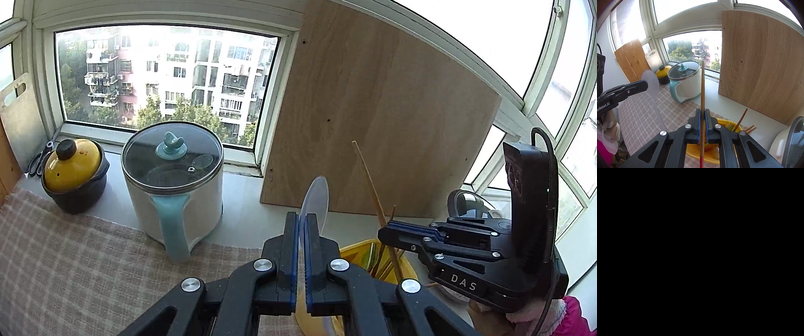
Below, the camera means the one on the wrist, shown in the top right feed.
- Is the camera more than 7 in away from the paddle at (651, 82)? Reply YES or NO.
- NO
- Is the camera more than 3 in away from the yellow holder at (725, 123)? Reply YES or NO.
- YES
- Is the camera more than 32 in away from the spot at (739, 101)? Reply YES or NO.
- NO
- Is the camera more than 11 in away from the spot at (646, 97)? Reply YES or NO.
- YES
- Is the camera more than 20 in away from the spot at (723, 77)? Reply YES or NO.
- NO
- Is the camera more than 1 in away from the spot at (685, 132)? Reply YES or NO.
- YES
